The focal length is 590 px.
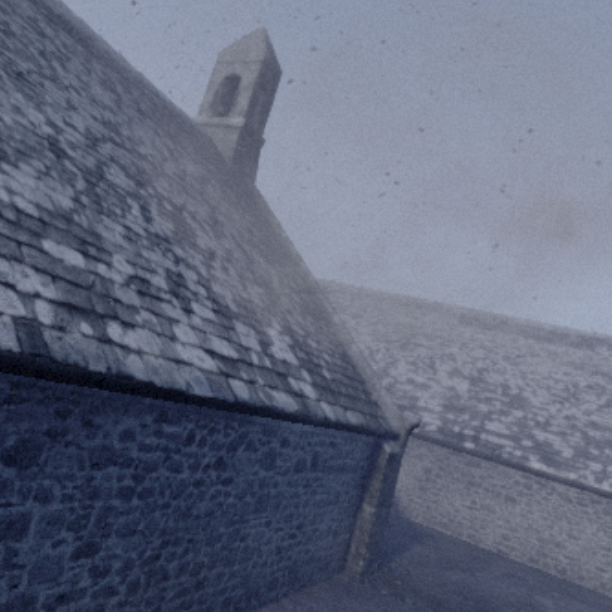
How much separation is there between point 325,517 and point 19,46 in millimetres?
9173

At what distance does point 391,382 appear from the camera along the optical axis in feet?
80.6

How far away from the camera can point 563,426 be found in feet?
72.5

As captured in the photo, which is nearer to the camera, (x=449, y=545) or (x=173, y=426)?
(x=173, y=426)

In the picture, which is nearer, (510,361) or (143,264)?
(143,264)

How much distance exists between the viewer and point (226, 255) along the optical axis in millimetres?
10280

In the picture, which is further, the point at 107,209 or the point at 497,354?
the point at 497,354

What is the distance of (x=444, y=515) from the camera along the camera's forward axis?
2132 cm

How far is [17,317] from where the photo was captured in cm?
437

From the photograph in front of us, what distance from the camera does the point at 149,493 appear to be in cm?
621

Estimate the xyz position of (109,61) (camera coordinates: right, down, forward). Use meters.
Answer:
(-4.14, -5.14, 11.54)

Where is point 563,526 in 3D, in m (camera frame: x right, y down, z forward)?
(8.03, 6.80, 19.93)

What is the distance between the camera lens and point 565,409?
22.9 metres

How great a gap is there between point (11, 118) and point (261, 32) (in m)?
12.7

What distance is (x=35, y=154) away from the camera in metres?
6.14

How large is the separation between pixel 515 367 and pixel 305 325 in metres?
15.6

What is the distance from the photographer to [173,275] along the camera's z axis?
24.9 feet

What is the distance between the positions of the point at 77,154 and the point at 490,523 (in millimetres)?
18577

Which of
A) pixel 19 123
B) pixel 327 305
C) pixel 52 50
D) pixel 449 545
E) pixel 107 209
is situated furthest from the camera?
pixel 449 545

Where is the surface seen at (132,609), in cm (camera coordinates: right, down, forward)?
(-183, 310, 637)

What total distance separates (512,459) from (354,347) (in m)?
9.49

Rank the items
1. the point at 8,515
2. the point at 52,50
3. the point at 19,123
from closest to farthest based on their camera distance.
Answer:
the point at 8,515 < the point at 19,123 < the point at 52,50

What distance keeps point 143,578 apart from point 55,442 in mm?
2321
